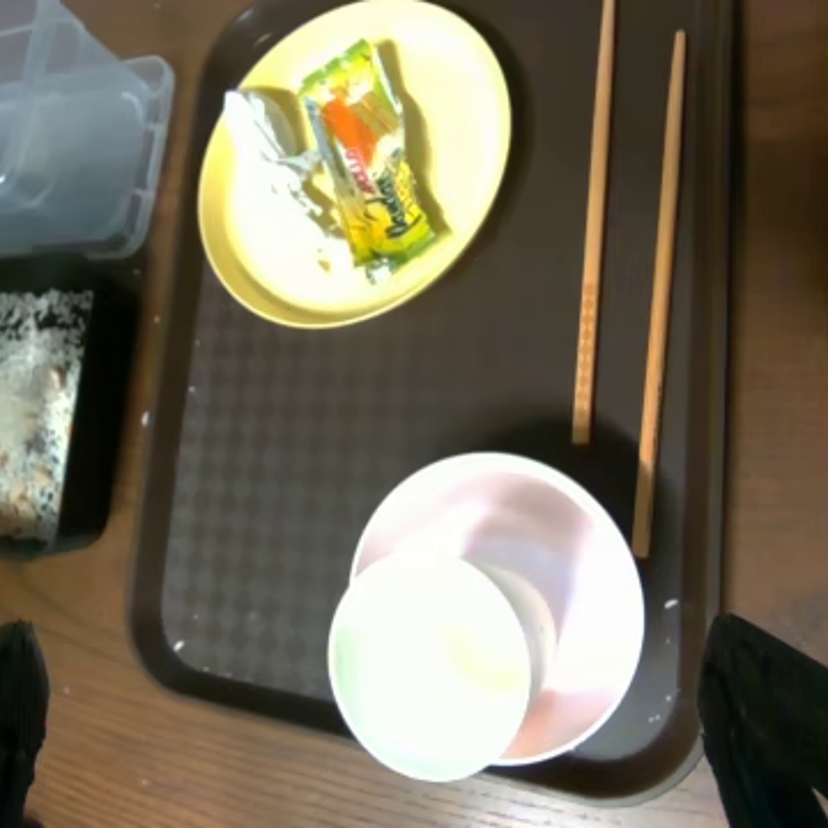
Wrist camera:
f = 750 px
fingertip-to-plate at 442,67 distance:
36.3 centimetres.
the chopstick at 677,56 distance from fingertips:
34.3 centimetres.
